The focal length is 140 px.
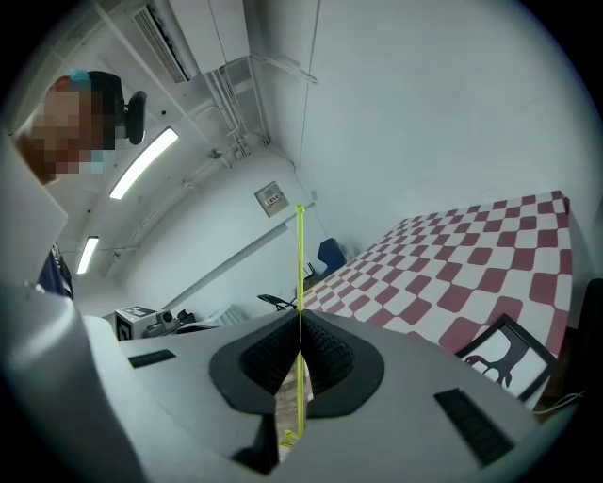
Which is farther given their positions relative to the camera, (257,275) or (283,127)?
(257,275)

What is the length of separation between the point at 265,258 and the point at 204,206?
1629mm

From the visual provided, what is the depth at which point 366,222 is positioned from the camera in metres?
1.57

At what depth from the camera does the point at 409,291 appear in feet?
1.25

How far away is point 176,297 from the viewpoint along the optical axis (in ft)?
8.17

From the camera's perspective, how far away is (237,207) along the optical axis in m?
2.58

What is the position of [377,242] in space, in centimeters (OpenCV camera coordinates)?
(54.5, 2.7, 94.6)

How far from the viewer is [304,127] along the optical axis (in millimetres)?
1415

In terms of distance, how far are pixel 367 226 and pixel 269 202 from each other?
1807 mm

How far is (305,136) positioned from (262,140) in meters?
1.41

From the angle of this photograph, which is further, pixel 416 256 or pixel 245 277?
pixel 245 277

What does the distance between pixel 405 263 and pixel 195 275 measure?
3379 millimetres

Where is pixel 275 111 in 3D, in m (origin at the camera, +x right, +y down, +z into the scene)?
(-0.368, -1.837, 1.633)

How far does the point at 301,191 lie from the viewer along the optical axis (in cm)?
265.6

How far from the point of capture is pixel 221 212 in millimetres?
2552

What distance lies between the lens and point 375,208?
49.93 inches

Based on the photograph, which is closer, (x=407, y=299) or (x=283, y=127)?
(x=407, y=299)
